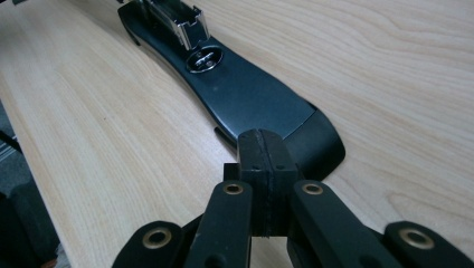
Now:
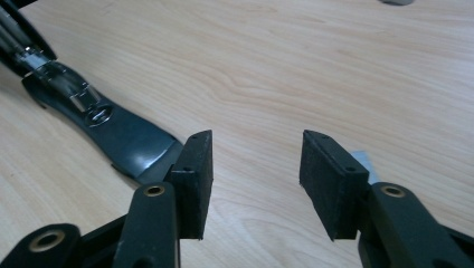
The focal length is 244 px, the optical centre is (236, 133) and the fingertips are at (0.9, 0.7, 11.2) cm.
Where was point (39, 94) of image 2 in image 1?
[134, 26]
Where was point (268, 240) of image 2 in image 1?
out of view
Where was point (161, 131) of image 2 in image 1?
[294, 94]
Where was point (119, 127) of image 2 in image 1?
[231, 78]
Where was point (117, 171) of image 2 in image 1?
[224, 138]
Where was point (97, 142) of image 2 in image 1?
[199, 94]
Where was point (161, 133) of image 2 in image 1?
[294, 97]
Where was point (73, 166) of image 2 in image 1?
[173, 117]
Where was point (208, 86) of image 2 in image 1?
[354, 28]
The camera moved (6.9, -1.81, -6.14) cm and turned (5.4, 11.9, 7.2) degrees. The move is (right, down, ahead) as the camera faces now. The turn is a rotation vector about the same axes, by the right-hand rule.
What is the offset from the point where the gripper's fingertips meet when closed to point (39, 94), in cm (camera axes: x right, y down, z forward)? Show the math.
Same point in image 1: (134, 26)
Lens distortion: small
With the camera's turn undone = (134, 26) rotated by (-5.4, -11.9, -7.2) degrees = (60, 59)
Shift in y = 59 - 94 = -35 px
Pixels from centre = 59 - 133 = -74 px
Depth = (focal length * move down - pixels from centre * move ahead) / shift = (244 * (-1.81) - (-74) * (-6.14)) / (-35) = (-441.64 - 454.36) / (-35) = -896 / (-35) = 25.6 cm
Right of the camera ~ -20.9 cm
Down from the camera ~ -4.2 cm
From the fingertips = (right, down, depth) - fingertips = (-20.9, -4.2, 25.6) - (0.9, 0.7, 11.2) = (-21.8, -4.9, 14.4) cm
Between the fingers? no
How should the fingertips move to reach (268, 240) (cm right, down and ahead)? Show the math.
Same point in image 1: out of view, so can't triangulate
Estimated depth ~ 16.5 cm
Right of the camera = (x - centre x) * depth / focal length = (268 - 236) * 16.5 / 244 = 2.2 cm
Down from the camera = (y - centre y) * depth / focal length = (240 - 133) * 16.5 / 244 = 7.2 cm
From the fingertips = (right, down, depth) - fingertips = (2.2, 7.2, 16.5) - (0.9, 0.7, 11.2) = (1.3, 6.5, 5.3) cm
Between the fingers? no
